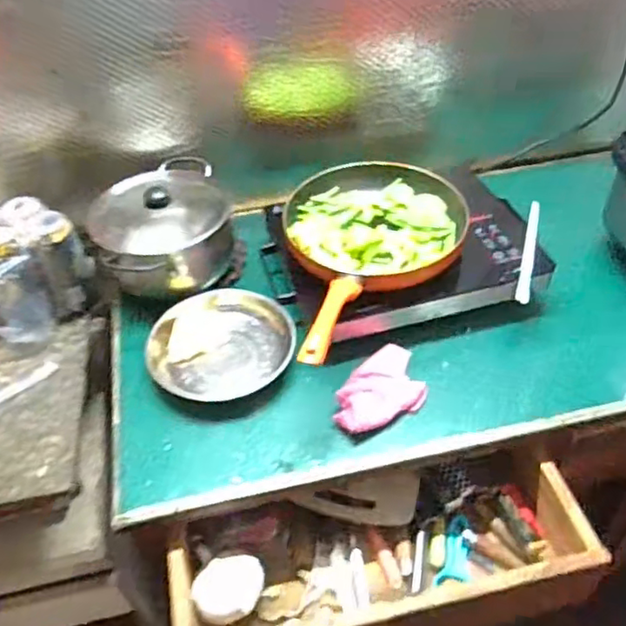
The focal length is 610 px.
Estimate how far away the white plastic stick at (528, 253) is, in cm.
94.7
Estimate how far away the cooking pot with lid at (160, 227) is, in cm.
100.7
